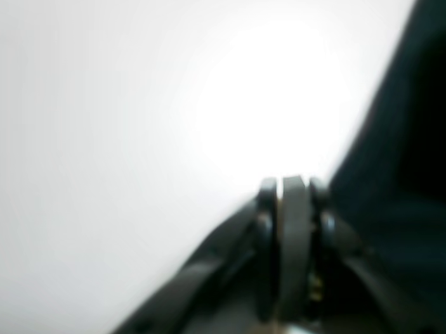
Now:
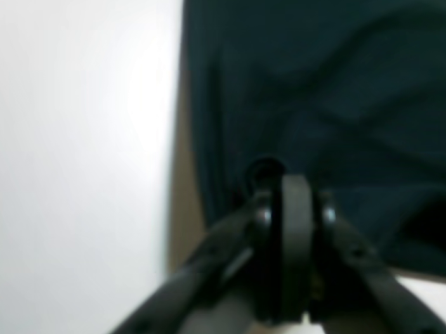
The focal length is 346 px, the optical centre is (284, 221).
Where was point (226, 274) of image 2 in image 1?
on the gripper
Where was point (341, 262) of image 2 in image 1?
on the gripper
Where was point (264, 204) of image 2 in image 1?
on the gripper
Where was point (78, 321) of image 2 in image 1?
out of view
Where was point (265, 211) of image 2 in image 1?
on the gripper
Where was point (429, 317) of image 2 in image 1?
on the gripper
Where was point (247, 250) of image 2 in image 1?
on the gripper
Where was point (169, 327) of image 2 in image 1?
on the gripper
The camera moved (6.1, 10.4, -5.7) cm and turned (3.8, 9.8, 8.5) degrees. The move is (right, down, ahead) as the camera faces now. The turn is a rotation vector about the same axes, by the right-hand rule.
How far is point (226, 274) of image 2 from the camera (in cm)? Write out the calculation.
Same point in image 1: it moves with the camera, so can't triangulate
Estimated depth ≈ 7.9 cm
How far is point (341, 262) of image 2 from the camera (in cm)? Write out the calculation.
Same point in image 1: it moves with the camera, so can't triangulate
Estimated depth ≈ 8.7 cm
